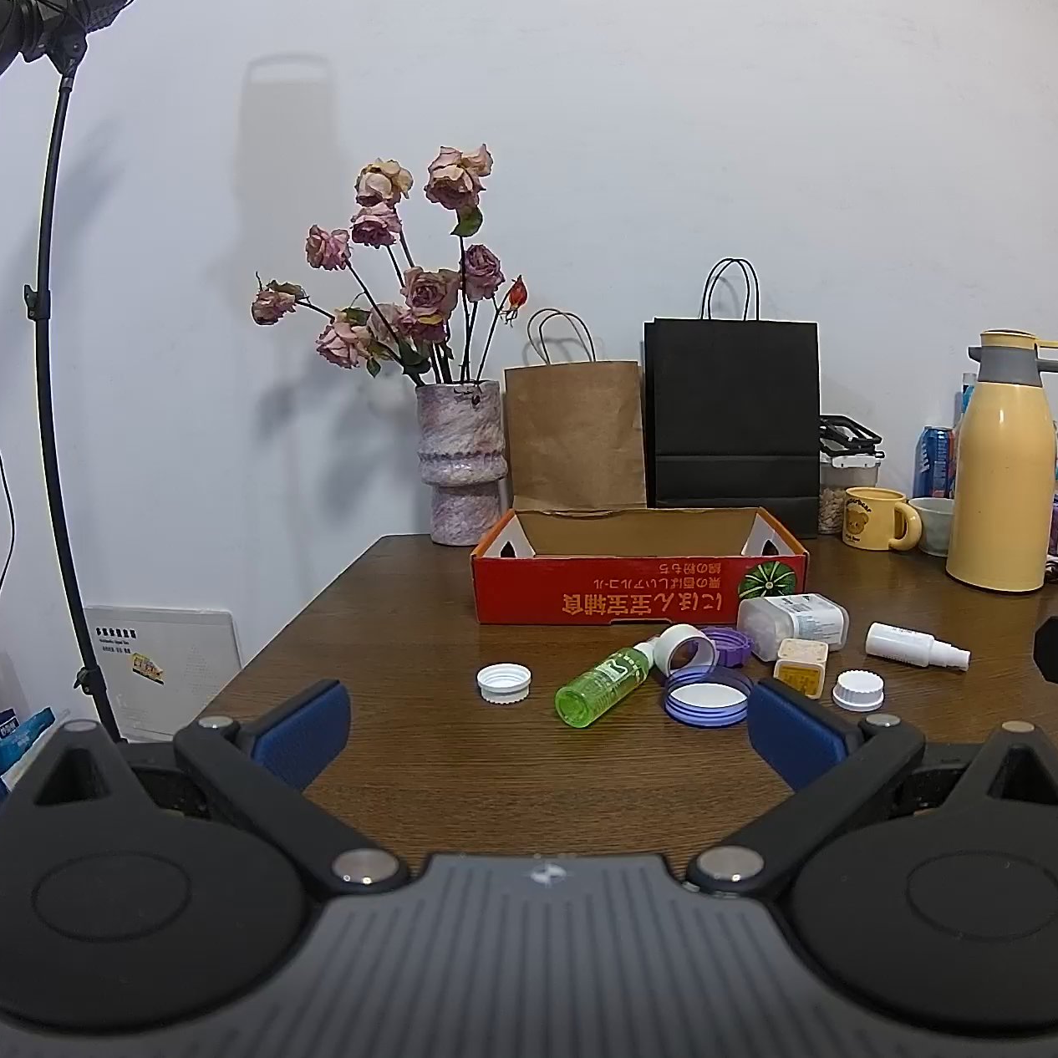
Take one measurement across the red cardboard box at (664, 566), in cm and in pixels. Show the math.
Real span ≈ 32.5 cm
Endpoints: (472, 568), (806, 565)
Span in the image = sqrt((806 - 472)^2 + (568 - 565)^2) = 334 px
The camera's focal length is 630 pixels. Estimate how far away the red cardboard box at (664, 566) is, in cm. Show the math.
Depth = focal length * real span / span in the image = 630 * 32.5 / 334 = 61.3 cm
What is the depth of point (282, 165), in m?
0.892
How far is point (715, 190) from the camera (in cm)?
88.9
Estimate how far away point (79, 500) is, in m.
1.047
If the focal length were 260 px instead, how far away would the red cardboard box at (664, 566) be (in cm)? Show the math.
Depth = focal length * real span / span in the image = 260 * 32.5 / 334 = 25.3 cm
